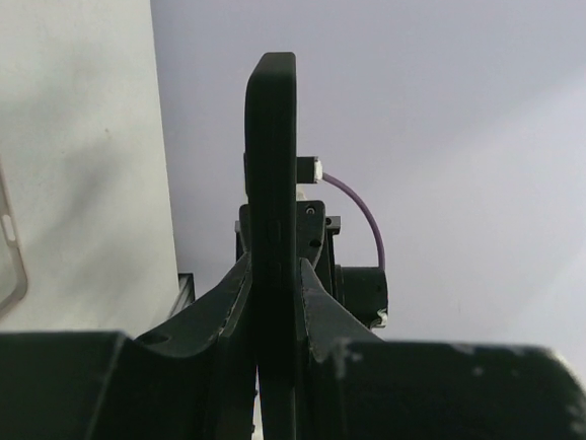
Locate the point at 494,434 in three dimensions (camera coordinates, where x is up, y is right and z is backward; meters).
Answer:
(-0.016, 0.015, -0.030)

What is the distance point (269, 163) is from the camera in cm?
9.3

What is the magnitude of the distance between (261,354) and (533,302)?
876 millimetres

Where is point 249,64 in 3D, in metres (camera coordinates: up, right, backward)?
(0.244, -0.068, -0.623)

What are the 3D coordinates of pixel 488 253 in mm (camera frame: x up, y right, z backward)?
(-66, 377, -769)

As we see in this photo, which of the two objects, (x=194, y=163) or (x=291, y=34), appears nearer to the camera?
(x=291, y=34)

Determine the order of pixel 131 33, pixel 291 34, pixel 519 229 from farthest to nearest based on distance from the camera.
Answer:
1. pixel 519 229
2. pixel 291 34
3. pixel 131 33

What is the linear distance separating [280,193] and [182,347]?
0.141 ft

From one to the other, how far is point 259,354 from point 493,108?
686 mm

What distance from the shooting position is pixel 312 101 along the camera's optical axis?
2.126 ft

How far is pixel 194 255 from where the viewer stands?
75.6 cm

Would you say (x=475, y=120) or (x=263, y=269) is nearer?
(x=263, y=269)

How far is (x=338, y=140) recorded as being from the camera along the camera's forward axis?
67.3 cm

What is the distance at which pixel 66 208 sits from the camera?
35.2cm

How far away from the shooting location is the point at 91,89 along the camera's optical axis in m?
0.392

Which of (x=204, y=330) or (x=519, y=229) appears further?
(x=519, y=229)

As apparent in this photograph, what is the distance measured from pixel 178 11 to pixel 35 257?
0.445 meters

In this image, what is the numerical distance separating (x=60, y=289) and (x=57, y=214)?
0.066 meters

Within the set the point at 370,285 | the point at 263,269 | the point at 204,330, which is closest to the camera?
the point at 204,330

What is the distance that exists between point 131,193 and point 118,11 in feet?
0.687

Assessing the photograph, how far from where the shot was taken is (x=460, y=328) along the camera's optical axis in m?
0.837

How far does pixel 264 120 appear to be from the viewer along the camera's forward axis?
8.9 cm

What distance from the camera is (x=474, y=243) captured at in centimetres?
75.9
